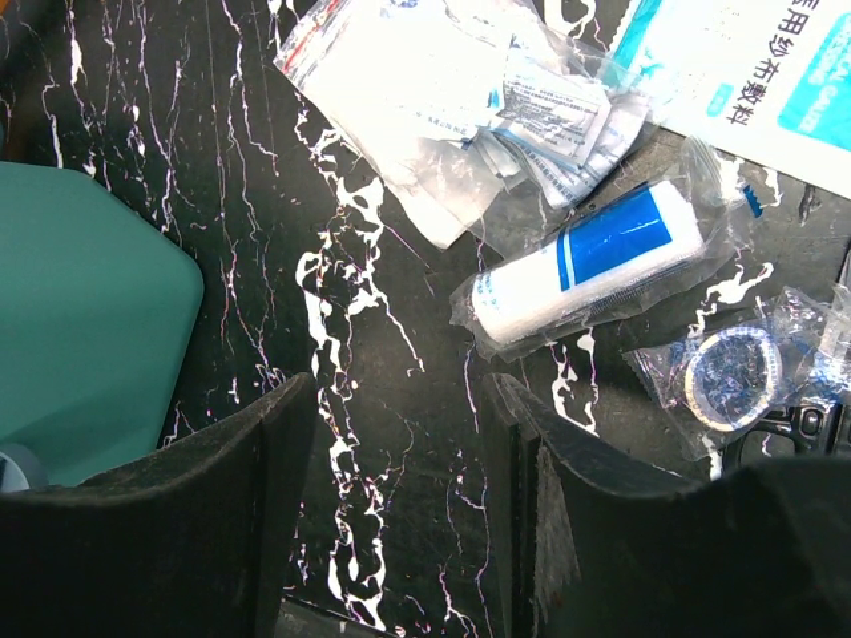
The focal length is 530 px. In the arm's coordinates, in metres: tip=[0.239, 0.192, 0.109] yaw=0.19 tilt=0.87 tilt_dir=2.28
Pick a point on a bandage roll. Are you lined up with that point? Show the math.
Bandage roll: pixel (645, 233)
Going straight down, the gripper lands at: (488, 344)
Error right in the picture ≈ 0.056 m
Error up in the picture ≈ 0.042 m
Picture right, in the arm's axes = (cos(yaw), sin(yaw)) = (cos(0.19), sin(0.19)) = (0.982, 0.189)
Picture up, in the arm's axes = (-sin(yaw), cos(yaw)) = (-0.189, 0.982)
Move = error right × picture right + error up × picture up = 0.056 × (0.982, 0.189) + 0.042 × (-0.189, 0.982) = (0.047, 0.052) m
Target = tip + move = (0.239, 0.192) + (0.047, 0.052) = (0.286, 0.244) m
Distance to move = √(0.047² + 0.052²) = 0.070 m
Lined up (within 0.02 m)? 0.070 ≥ 0.02, so no
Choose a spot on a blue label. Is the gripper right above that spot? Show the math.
Blue label: pixel (817, 112)
Going straight down, the gripper lands at: (488, 344)
Error right in the picture ≈ 0.103 m
Error up in the picture ≈ 0.082 m
Picture right, in the arm's axes = (cos(yaw), sin(yaw)) = (cos(0.19), sin(0.19)) = (0.982, 0.189)
Picture up, in the arm's axes = (-sin(yaw), cos(yaw)) = (-0.189, 0.982)
Move = error right × picture right + error up × picture up = 0.103 × (0.982, 0.189) + 0.082 × (-0.189, 0.982) = (0.086, 0.100) m
Target = tip + move = (0.239, 0.192) + (0.086, 0.100) = (0.325, 0.292) m
Distance to move = √(0.086² + 0.100²) = 0.132 m
Lined up (within 0.02 m)? 0.132 ≥ 0.02, so no
